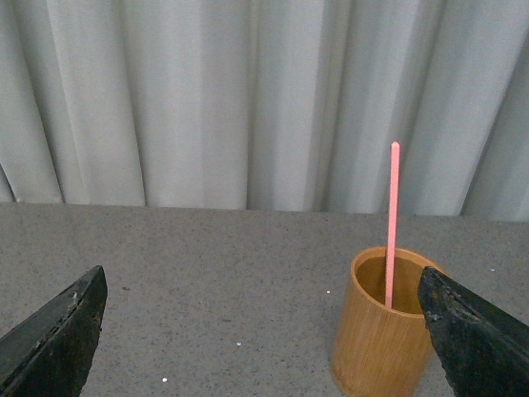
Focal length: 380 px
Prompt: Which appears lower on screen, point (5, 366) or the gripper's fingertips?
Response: Point (5, 366) is lower in the 2D image.

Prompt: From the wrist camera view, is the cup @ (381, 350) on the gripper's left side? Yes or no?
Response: no

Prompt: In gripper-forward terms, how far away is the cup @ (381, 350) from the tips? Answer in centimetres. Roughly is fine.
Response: Estimated 12 cm.

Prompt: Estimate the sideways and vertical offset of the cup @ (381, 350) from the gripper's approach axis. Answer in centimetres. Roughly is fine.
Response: Go 12 cm to the right and 19 cm down.

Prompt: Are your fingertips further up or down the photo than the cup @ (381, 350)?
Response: In the photo, the fingertips appear further up.

